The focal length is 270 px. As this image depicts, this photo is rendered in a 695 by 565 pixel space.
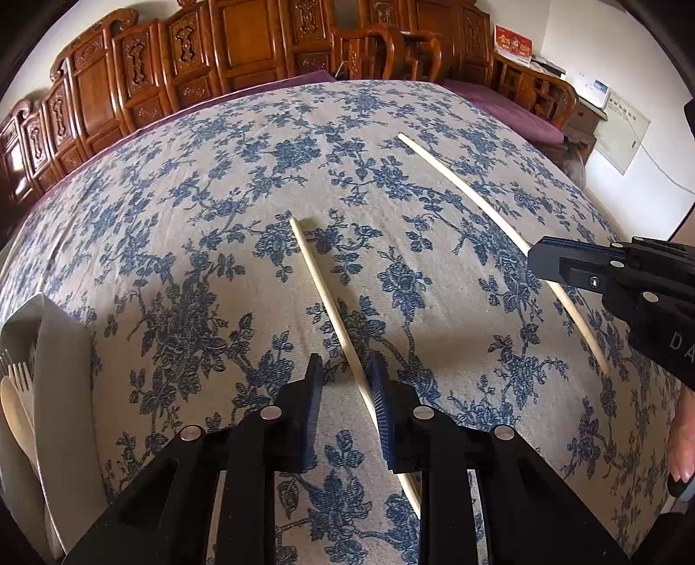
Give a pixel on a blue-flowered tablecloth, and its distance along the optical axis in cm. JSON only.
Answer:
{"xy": [196, 270], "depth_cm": 16.1}

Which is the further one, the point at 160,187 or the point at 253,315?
the point at 160,187

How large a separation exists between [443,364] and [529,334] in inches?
2.57

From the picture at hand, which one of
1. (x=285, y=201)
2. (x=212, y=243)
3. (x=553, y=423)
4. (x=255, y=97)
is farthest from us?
(x=255, y=97)

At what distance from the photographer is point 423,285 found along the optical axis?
15.6cm

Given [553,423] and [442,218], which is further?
[442,218]

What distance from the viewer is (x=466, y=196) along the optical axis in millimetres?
203

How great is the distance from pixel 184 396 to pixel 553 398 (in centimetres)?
21.2

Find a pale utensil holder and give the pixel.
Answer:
(57, 370)

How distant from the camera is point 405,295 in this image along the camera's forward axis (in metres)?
0.15

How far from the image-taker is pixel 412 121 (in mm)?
285

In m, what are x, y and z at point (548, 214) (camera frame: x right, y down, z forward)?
(0.200, -0.081, 0.201)

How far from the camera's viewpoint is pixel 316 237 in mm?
174

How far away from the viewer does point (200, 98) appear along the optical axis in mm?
718

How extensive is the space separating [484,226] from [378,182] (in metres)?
0.09

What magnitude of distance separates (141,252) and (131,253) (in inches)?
0.55

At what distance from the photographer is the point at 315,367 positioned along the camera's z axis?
4.08 inches

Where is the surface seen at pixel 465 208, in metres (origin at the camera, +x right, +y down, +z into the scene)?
(0.096, -0.071, 0.194)

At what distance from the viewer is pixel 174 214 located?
19.2 cm
